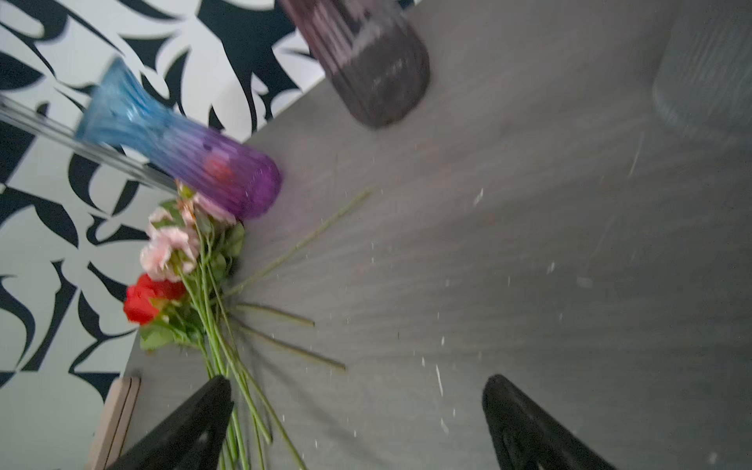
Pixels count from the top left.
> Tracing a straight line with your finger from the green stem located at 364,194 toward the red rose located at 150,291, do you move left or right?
left
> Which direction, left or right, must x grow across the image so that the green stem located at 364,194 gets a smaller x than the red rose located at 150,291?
left
